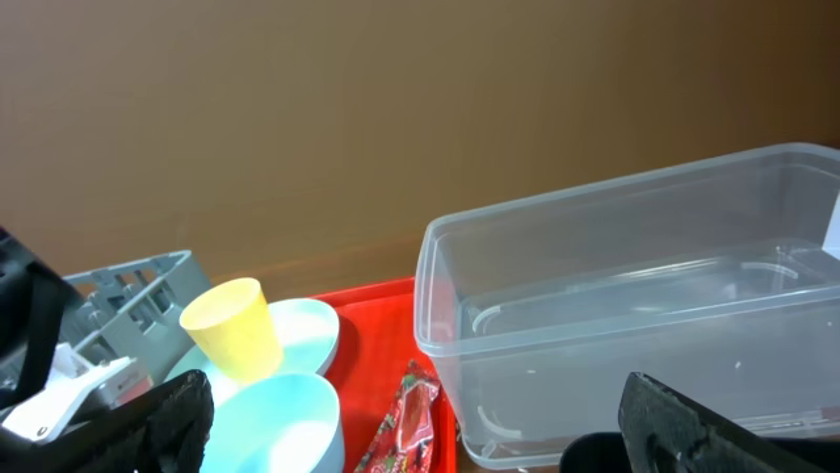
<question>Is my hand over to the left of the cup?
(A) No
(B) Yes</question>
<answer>A</answer>
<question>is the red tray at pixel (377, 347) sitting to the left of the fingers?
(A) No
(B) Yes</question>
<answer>B</answer>
